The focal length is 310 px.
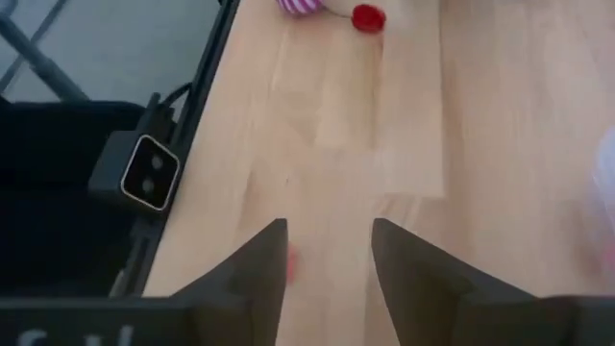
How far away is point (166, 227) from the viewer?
0.755 ft

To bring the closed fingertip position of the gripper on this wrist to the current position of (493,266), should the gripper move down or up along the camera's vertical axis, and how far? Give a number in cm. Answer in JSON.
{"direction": "down", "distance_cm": 3.5}

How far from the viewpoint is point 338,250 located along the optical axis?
201 millimetres

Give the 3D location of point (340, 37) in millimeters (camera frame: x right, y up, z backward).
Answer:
(32, 125, -281)

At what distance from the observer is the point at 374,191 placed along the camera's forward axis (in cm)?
21.4

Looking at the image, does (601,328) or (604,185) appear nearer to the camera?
(601,328)

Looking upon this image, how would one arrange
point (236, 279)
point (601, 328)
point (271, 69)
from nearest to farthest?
point (601, 328), point (236, 279), point (271, 69)

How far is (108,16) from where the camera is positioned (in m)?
1.680

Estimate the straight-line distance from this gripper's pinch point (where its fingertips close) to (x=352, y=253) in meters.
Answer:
0.097

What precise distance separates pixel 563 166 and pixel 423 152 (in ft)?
0.283

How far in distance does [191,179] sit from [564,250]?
0.251m

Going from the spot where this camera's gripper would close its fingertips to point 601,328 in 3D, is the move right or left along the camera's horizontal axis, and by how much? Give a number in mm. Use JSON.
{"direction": "right", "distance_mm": 24}

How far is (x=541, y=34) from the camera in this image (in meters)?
0.244

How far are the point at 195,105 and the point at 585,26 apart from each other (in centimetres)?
32.1

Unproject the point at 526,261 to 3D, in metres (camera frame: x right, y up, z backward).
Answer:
(0.129, -0.050, -0.180)

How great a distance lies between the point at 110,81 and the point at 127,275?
155.6 cm

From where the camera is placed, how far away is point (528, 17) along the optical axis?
25.3 cm

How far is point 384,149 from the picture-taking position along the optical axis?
8.90 inches

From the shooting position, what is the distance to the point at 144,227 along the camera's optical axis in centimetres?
22.7

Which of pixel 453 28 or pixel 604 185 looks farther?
pixel 453 28

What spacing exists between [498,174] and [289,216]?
14.2 cm

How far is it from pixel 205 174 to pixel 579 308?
236mm

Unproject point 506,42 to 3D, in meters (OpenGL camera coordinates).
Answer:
(0.161, 0.106, -0.246)

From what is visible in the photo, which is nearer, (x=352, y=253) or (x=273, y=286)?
(x=273, y=286)

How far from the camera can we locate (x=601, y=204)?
185 millimetres

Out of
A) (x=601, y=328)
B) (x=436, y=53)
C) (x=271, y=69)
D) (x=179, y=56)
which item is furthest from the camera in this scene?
(x=179, y=56)

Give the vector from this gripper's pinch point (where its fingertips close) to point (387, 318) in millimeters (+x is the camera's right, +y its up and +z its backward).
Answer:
(37, -65, -71)
